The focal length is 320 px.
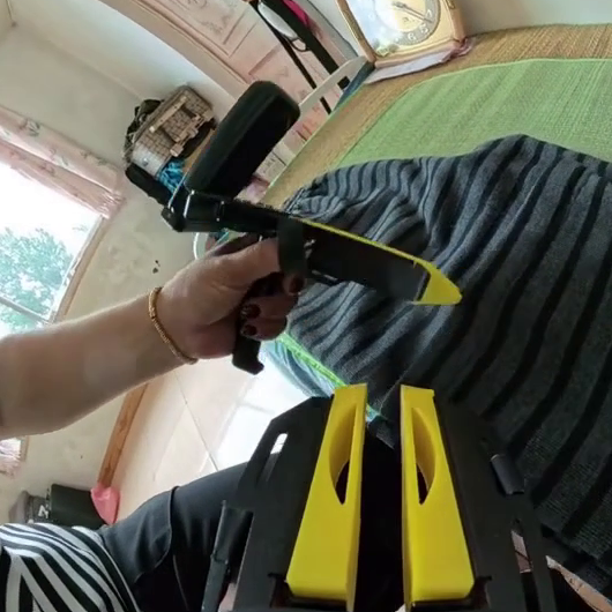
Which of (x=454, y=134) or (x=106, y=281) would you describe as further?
(x=106, y=281)

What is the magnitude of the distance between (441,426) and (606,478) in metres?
0.160

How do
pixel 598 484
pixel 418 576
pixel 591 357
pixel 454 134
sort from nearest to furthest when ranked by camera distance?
pixel 418 576 → pixel 598 484 → pixel 591 357 → pixel 454 134

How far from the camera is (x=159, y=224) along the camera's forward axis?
2779 mm

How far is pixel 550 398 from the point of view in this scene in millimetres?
179

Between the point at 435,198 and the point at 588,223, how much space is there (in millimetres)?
175

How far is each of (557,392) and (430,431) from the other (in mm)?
169

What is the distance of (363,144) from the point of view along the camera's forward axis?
2.253ft

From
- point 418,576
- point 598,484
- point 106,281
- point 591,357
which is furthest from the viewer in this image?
point 106,281

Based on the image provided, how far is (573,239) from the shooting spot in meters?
0.225

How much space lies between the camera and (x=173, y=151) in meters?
2.011

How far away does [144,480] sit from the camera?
2.172 metres

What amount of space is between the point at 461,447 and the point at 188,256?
3126 mm

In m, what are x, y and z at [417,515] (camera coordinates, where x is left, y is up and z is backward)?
(-0.024, -0.047, -0.060)

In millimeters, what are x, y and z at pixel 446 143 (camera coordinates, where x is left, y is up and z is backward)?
(-209, 278, -481)

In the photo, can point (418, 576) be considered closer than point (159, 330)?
Yes

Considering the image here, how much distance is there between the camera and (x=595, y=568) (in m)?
0.094

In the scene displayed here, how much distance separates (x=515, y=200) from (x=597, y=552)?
326 mm

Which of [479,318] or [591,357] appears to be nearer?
[591,357]

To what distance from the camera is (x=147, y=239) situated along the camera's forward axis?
2779 millimetres

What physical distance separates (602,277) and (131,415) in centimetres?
355.8

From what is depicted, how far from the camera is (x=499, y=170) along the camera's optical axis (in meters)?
0.314

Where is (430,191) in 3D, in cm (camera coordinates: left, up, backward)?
(-14.0, 14.4, -36.9)
